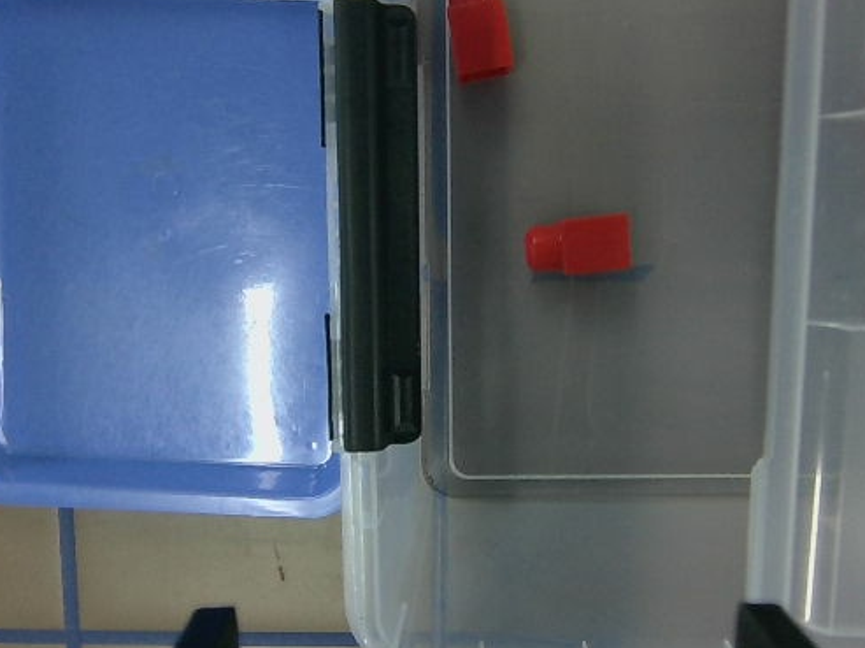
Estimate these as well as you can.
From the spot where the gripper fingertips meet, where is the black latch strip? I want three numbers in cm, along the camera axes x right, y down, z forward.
-3.3, -16.6, 15.1
